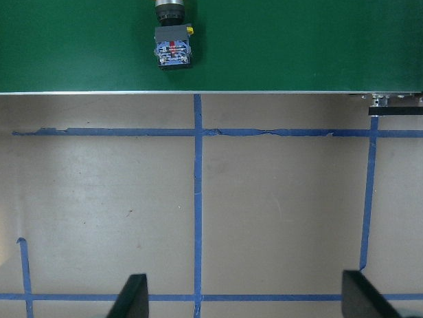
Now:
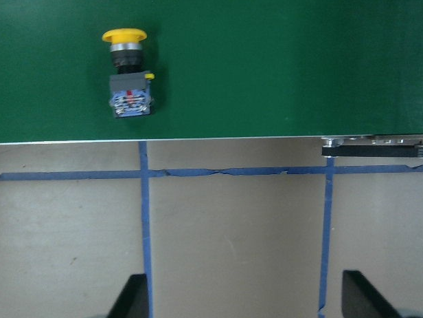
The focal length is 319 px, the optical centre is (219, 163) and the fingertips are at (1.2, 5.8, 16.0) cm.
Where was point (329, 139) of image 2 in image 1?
[378, 96]
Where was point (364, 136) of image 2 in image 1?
[413, 93]
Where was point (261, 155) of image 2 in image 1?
[309, 116]
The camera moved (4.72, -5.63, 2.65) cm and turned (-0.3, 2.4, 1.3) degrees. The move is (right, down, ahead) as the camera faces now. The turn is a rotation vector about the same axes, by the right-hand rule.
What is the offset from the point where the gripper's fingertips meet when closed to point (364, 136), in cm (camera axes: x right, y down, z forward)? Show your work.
Same point in image 1: (413, 93)
Lens distortion: small
With the camera's turn undone = (413, 93) rotated by (0.3, -2.4, -1.3) degrees = (394, 89)
Parallax in y = 89 − 136 = -47 px
Pixels from centre = 89 − 163 = -74 px
Depth = (focal length × move down − pixels from centre × move ahead) ÷ parallax = (319 × (-5.63) − (-74) × 2.65) ÷ (-47) = (-1795.97 − (-196.1)) ÷ (-47) = -1599.87 ÷ (-47) = 34.0 cm
Right of the camera = (x − centre x) × depth ÷ focal length = (364 − 219) × 34.0 ÷ 319 = 15.5 cm
Down from the camera = (y − centre y) × depth ÷ focal length = (136 − 163) × 34.0 ÷ 319 = -2.9 cm
Offset = (right, down, depth) − fingertips = (15.5, -2.9, 34.0) − (1.2, 5.8, 16.0) = (14.3, -8.7, 18.0) cm
Is that point where the fingertips would close? no
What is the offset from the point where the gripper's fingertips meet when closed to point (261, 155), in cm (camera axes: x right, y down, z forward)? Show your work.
Same point in image 1: (309, 116)
Lens distortion: small
With the camera's turn undone = (309, 116) rotated by (0.3, -2.4, -1.3) degrees = (294, 113)
Parallax in y = 113 − 155 = -42 px
Pixels from centre = 113 − 163 = -50 px
Depth = (focal length × move down − pixels from centre × move ahead) ÷ parallax = (319 × (-5.63) − (-50) × 2.65) ÷ (-42) = (-1795.97 − (-132.5)) ÷ (-42) = -1663.47 ÷ (-42) = 39.6 cm
Right of the camera = (x − centre x) × depth ÷ focal length = (261 − 219) × 39.6 ÷ 319 = 5.2 cm
Down from the camera = (y − centre y) × depth ÷ focal length = (155 − 163) × 39.6 ÷ 319 = -1.0 cm
Offset = (right, down, depth) − fingertips = (5.2, -1.0, 39.6) − (1.2, 5.8, 16.0) = (4.0, -6.8, 23.6) cm
Is that point where the fingertips would close? no
